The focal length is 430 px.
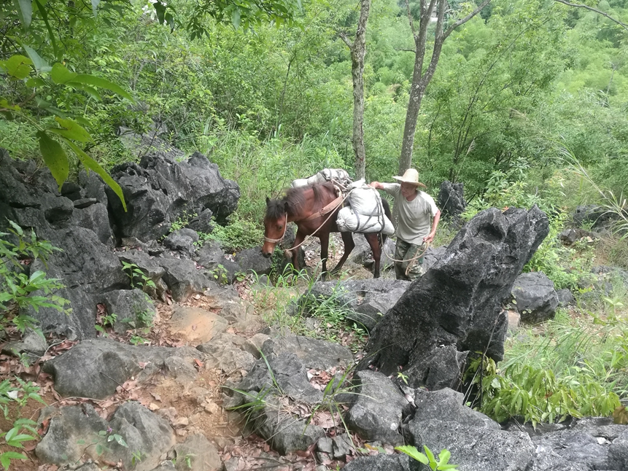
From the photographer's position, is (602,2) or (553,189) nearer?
(553,189)

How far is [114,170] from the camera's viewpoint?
5363mm

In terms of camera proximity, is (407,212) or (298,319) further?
(407,212)

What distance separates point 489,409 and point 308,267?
396cm

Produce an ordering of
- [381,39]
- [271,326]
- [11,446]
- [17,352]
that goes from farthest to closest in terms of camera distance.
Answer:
[381,39] > [271,326] > [17,352] > [11,446]

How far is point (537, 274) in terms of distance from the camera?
772 centimetres

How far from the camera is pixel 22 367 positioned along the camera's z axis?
2632mm

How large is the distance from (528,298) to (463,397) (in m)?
4.91

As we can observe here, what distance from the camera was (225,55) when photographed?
9.95 metres

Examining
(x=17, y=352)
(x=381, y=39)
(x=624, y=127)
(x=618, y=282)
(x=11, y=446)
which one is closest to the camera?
(x=11, y=446)

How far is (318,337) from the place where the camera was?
14.3ft

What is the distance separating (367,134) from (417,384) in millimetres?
10275

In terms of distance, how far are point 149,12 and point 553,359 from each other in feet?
16.9

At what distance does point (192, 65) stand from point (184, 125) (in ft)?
4.32

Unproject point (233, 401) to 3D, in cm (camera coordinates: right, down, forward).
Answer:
(-56, 116, 302)

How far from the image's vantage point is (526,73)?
35.3 feet

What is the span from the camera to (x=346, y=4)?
1192cm

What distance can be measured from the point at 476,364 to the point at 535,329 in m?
4.39

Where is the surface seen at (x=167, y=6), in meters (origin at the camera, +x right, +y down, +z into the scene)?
(-0.84, -1.31, 2.45)

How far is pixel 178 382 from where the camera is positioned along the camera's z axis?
306 centimetres

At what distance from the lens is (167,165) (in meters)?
5.92

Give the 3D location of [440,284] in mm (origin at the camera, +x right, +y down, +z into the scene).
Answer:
(941, 367, 3241)

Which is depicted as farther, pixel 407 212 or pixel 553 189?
pixel 553 189
